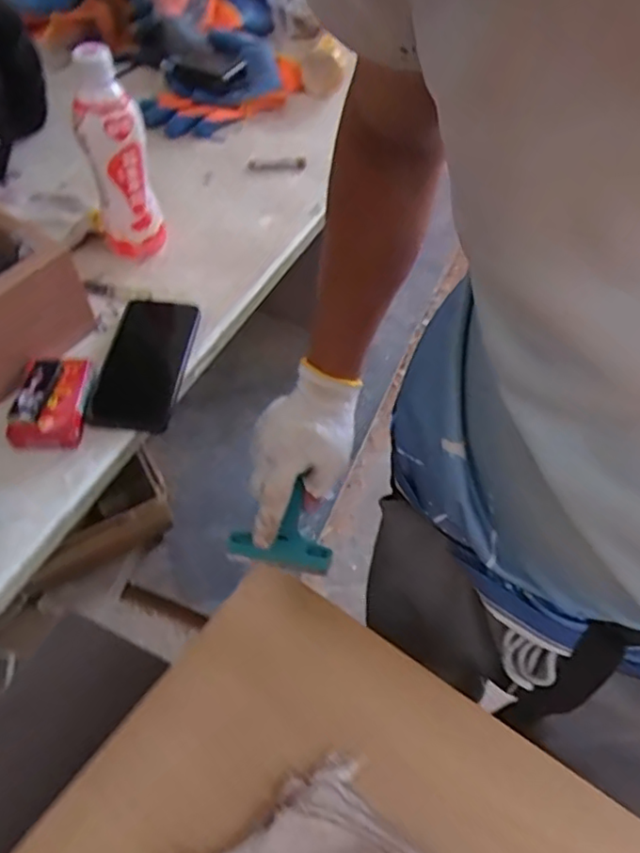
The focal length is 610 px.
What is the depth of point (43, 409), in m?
0.537
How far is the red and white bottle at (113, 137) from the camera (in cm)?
62.8
